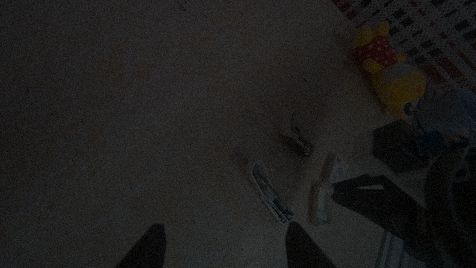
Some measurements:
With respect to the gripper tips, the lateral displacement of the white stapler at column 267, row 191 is 0.069m right.
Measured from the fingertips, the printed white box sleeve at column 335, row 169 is 0.346m away.
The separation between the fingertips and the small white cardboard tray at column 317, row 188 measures 0.314m.
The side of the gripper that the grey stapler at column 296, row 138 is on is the right.
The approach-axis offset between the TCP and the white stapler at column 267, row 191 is 0.174m.
